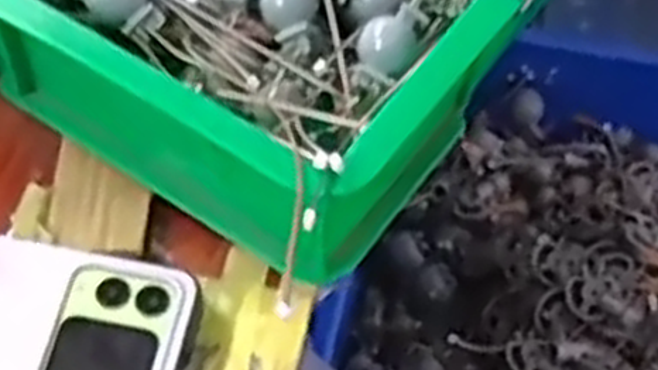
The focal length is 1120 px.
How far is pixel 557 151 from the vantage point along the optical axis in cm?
105.3

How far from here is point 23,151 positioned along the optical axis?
500mm

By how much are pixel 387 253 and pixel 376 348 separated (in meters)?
0.089

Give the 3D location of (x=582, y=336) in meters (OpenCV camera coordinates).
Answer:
(0.189, 0.114, 0.844)

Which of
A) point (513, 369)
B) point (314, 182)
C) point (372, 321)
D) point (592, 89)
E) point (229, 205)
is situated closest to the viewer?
point (314, 182)

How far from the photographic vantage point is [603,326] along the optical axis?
84.5cm

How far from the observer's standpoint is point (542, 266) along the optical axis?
92.1 centimetres

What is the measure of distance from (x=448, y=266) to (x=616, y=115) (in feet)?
0.824

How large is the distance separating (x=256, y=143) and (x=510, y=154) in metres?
0.666

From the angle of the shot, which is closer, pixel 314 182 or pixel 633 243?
pixel 314 182

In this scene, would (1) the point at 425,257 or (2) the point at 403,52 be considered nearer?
(2) the point at 403,52

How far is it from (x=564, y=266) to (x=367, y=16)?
47.5 cm

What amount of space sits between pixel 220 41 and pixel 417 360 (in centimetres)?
50.2

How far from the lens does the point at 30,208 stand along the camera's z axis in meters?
0.480

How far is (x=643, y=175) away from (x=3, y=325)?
0.732 metres

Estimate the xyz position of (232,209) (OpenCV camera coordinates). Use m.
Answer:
(-0.040, 0.010, 0.461)

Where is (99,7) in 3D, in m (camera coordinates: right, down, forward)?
(-0.096, -0.074, 0.465)

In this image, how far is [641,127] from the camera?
43.19 inches

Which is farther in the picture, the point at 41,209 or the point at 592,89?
the point at 592,89

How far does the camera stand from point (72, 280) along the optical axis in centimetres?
44.0

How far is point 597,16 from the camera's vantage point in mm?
1238

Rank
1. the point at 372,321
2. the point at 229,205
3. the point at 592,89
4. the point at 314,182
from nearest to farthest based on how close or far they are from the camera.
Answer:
the point at 314,182 < the point at 229,205 < the point at 372,321 < the point at 592,89

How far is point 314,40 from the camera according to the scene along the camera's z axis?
1.602ft
